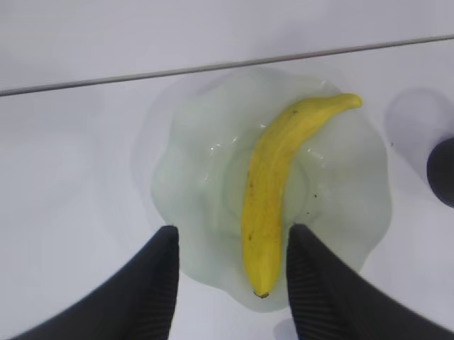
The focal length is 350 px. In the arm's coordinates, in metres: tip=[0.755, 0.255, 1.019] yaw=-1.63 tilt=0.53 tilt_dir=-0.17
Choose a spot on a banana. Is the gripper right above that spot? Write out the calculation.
Banana: pixel (301, 120)
Where the gripper would land: (214, 226)
Gap right in the image: about 0.079 m
Gap up in the image: about 0.101 m
Image right, in the arm's axes = (cos(yaw), sin(yaw)) = (cos(-1.63), sin(-1.63)) = (-0.059, -0.998)
Image up, in the arm's axes = (-sin(yaw), cos(yaw)) = (0.998, -0.059)
Move = gap right * image right + gap up * image up = 0.079 * (-0.059, -0.998) + 0.101 * (0.998, -0.059) = (0.096, -0.085) m
Goal = tip + move = (0.755, 0.255) + (0.096, -0.085) = (0.851, 0.170) m
Length of the move = sqrt(0.096^2 + (-0.085)^2) = 0.128 m
Lined up (within 0.02 m)? 0.128 >= 0.02, so no
